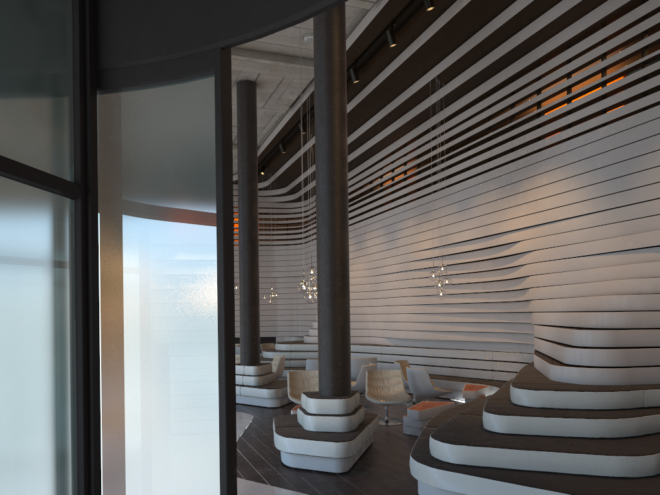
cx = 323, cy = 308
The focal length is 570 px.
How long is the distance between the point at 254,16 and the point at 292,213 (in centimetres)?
1765

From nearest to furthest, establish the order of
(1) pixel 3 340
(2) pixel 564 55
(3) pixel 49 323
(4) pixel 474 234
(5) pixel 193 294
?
(1) pixel 3 340
(3) pixel 49 323
(5) pixel 193 294
(2) pixel 564 55
(4) pixel 474 234

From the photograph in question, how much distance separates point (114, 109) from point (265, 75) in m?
9.24

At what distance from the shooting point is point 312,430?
20.4ft

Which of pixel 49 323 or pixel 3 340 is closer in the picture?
pixel 3 340

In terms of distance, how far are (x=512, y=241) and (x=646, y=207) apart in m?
2.40

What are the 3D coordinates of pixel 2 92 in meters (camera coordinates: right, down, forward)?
(-0.83, -0.56, 1.48)

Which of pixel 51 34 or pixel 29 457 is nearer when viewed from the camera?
pixel 29 457

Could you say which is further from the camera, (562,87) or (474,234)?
(474,234)

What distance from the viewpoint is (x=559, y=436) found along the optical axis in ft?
15.9

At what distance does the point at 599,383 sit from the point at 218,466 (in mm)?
4793

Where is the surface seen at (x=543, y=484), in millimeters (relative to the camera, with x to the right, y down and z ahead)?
(1602, 1279, 4146)

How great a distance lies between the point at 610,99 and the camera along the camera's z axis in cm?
698

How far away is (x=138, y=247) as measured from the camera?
1.86m

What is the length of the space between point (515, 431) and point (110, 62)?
4.33 meters

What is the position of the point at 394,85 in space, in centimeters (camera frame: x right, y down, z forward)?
(130, -406, 1032)

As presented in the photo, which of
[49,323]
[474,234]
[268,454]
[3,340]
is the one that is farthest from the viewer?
[474,234]

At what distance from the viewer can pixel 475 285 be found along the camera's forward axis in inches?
403

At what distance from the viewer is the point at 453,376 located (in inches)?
438

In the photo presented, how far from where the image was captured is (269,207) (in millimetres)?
19005

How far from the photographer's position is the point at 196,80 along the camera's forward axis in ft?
5.87

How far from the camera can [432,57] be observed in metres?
9.20

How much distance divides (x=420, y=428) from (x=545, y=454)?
10.3 ft
